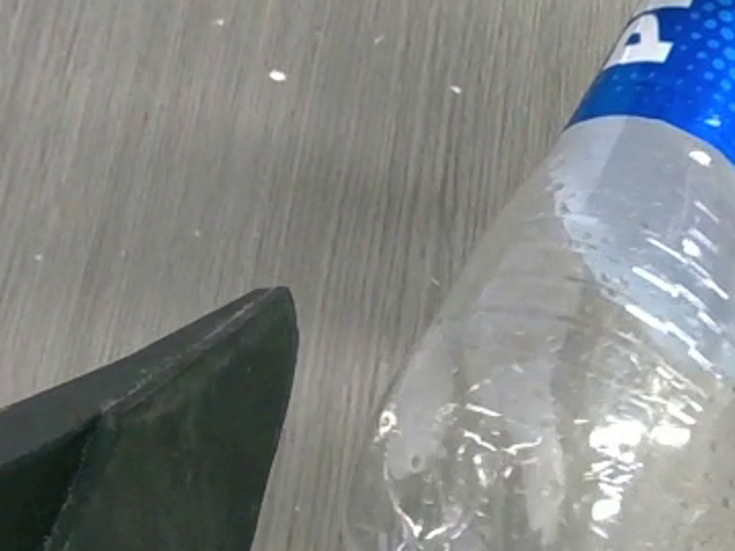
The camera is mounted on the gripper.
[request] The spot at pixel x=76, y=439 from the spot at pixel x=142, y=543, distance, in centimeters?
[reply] 1.7 cm
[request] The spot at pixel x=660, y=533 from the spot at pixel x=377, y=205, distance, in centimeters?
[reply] 21.4 cm
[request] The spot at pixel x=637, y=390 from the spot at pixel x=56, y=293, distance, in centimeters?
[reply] 24.0 cm
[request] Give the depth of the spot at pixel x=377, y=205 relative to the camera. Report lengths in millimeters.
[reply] 306 mm
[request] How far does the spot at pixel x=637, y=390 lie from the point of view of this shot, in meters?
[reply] 0.105 m
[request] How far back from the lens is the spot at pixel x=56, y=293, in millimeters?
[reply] 307 mm
